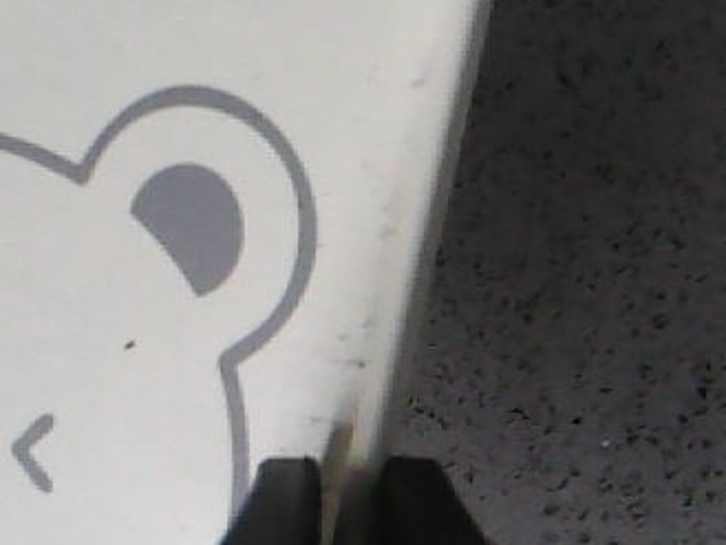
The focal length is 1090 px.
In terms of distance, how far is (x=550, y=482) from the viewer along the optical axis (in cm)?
21.3

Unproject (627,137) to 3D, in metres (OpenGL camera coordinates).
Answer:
(0.053, 0.027, -0.218)

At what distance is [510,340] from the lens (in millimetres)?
220

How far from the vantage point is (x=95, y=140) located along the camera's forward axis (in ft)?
0.544

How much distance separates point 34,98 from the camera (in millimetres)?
169

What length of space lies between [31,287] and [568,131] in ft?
0.368

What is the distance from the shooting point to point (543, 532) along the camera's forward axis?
0.212 metres

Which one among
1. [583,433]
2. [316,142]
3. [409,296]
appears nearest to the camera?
[409,296]

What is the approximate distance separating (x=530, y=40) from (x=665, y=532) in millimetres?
103

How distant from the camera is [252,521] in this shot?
0.099m

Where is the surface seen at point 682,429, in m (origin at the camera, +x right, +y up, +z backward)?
(0.060, -0.029, -0.205)

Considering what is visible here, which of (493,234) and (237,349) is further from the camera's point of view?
(493,234)

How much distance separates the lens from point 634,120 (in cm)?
21.8

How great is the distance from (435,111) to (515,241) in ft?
0.305

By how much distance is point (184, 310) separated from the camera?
15.9 centimetres

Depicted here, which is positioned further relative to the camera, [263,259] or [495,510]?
[495,510]

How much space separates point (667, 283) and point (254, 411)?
3.75 inches

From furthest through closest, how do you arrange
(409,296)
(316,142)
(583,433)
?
(583,433) > (316,142) > (409,296)

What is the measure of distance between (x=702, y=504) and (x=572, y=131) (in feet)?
0.253

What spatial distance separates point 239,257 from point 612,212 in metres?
0.091

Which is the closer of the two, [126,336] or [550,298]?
[126,336]

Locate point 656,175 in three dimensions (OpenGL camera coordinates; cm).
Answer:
(5.8, 1.9, -21.4)

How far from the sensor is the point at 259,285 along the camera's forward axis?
155mm
